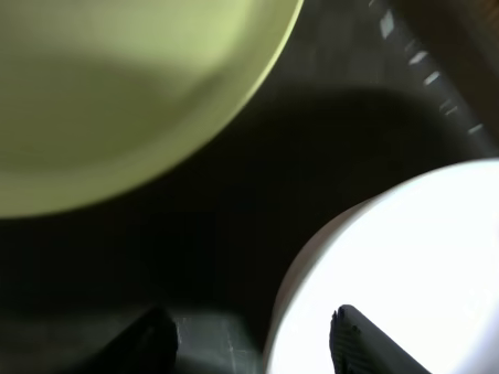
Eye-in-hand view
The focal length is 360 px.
(1) Which way is the yellow plate near [62, 94] from the gripper, left or right?
A. left B. right
Solution: A. left
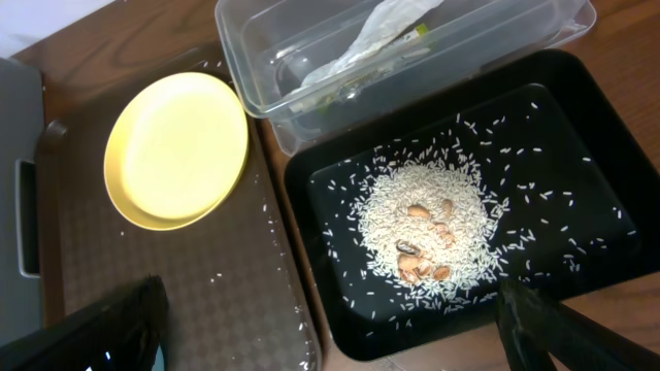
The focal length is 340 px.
(2) Which way is the black tray near [573, 127] from the gripper, left or right?
A. right B. left
Solution: A. right
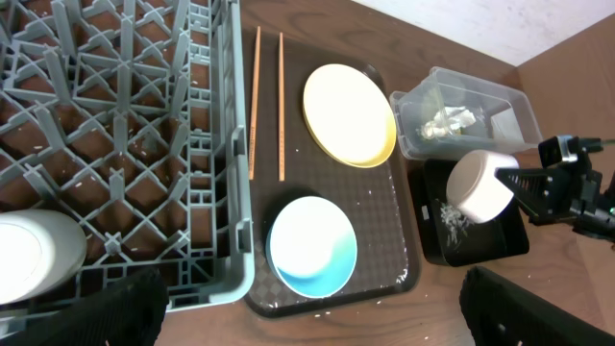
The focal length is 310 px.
(3) Which way is the grey dish rack near [163, 72] from the gripper, left or right?
A. right B. left
Solution: B. left
